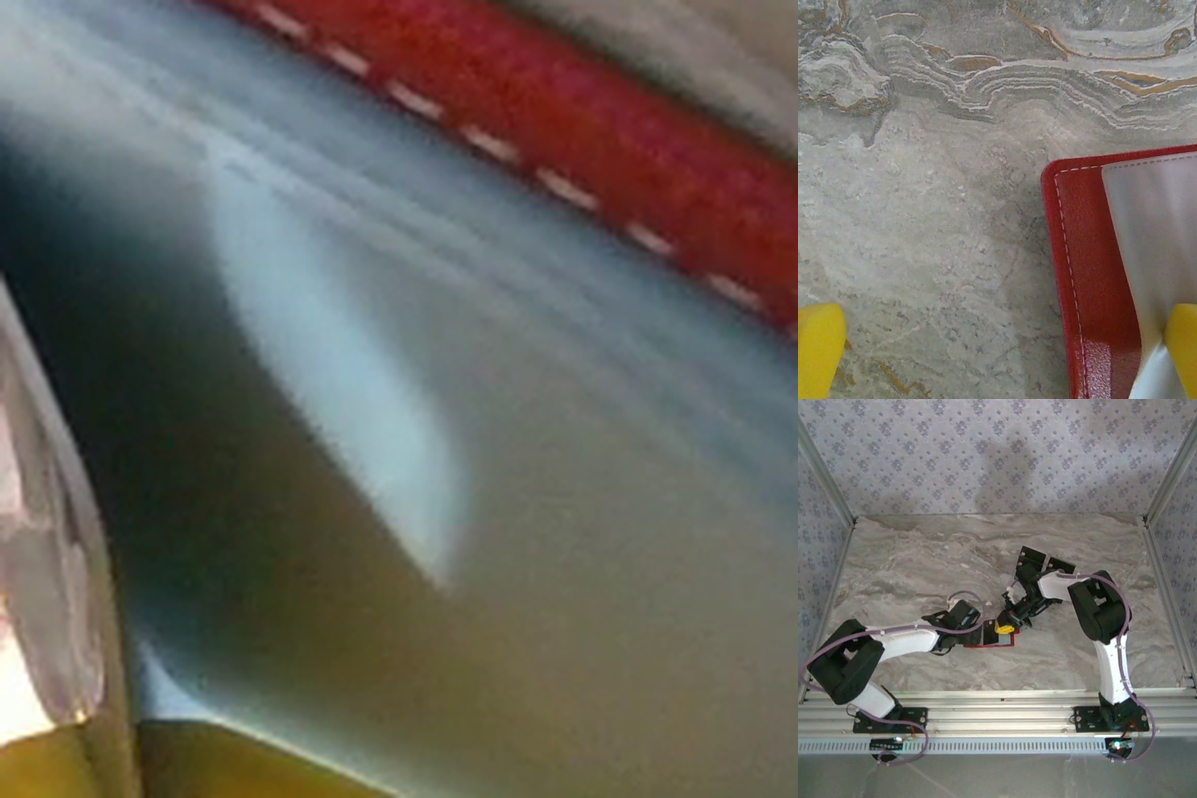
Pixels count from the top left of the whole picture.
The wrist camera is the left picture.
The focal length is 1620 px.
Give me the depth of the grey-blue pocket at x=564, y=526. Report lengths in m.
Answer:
0.062 meters.
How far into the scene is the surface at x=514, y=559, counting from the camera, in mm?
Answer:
66 millimeters.
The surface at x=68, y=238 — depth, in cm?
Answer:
7.4 centimeters.
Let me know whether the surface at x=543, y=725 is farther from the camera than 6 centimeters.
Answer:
Yes.
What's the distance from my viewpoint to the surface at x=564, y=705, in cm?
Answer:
7.0 centimeters.
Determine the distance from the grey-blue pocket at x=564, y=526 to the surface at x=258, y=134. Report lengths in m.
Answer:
0.018 meters.
